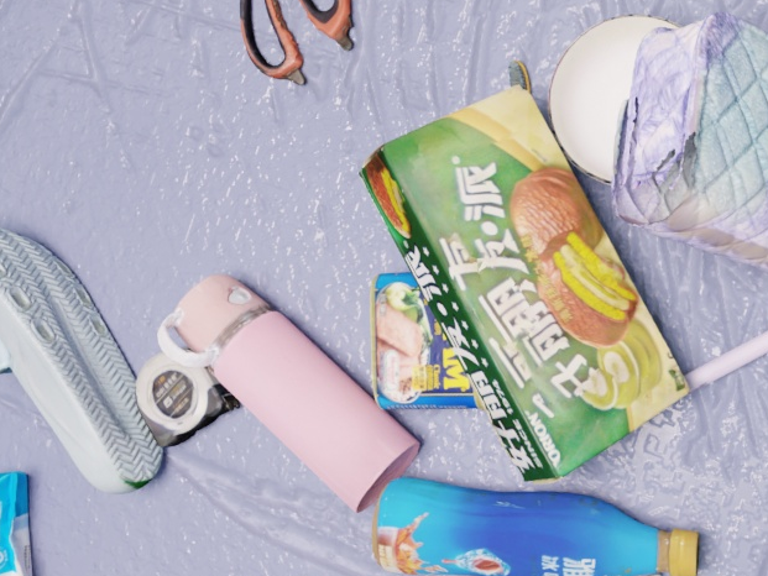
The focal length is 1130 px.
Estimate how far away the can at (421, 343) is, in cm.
80.2
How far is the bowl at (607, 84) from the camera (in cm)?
77.8
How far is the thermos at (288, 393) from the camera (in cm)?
81.0
